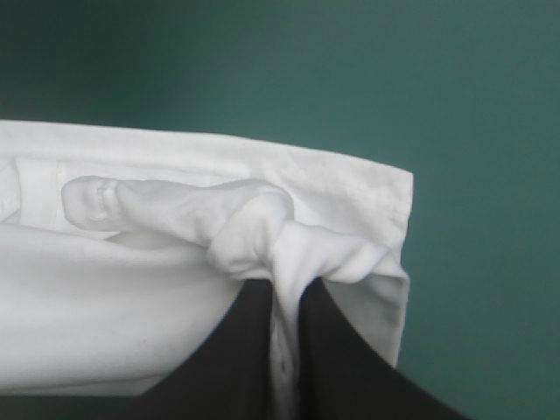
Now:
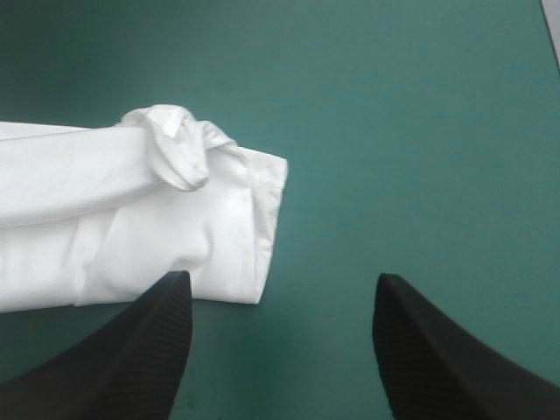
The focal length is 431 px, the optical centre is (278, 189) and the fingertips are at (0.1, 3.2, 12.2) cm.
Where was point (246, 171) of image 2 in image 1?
[357, 189]
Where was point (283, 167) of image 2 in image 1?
[408, 185]
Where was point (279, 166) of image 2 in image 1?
[403, 183]
